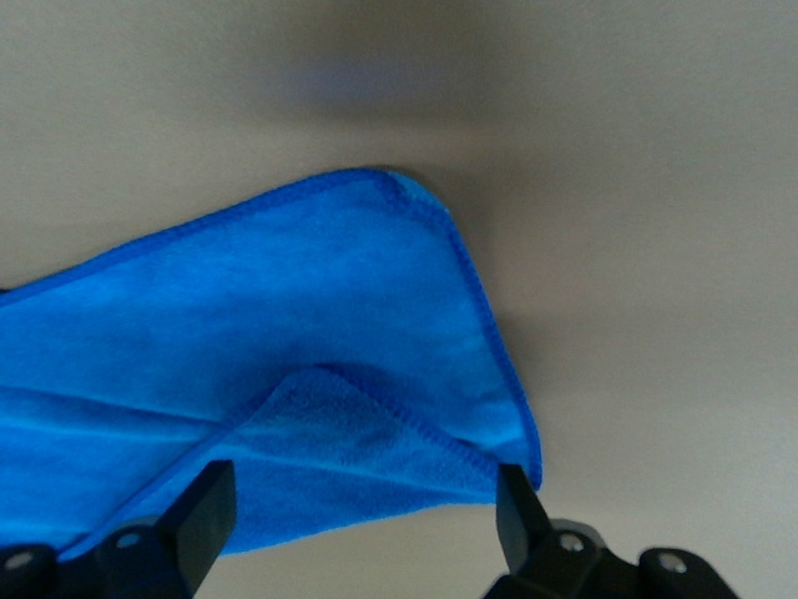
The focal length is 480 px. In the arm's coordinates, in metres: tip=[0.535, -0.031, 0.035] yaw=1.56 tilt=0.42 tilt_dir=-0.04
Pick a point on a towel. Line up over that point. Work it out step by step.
Towel: at (303, 333)
Going straight down, the gripper lands at: (374, 413)
Error right in the picture ~ -0.024 m
Error up in the picture ~ 0.035 m
Picture right, in the arm's axes = (cos(yaw), sin(yaw)) = (cos(1.56), sin(1.56)) = (0.011, 1.000)
Picture up, in the arm's axes = (-sin(yaw), cos(yaw)) = (-1.000, 0.011)
Move = error right * picture right + error up * picture up = -0.024 * (0.011, 1.000) + 0.035 * (-1.000, 0.011) = (-0.035, -0.024) m
Target = tip + move = (0.535, -0.031) + (-0.035, -0.024) = (0.500, -0.055) m
Length of the move = sqrt((-0.035)**2 + (-0.024)**2) = 0.042 m
Lined up before moving (within 0.02 m)? 0.042 >= 0.02, so no
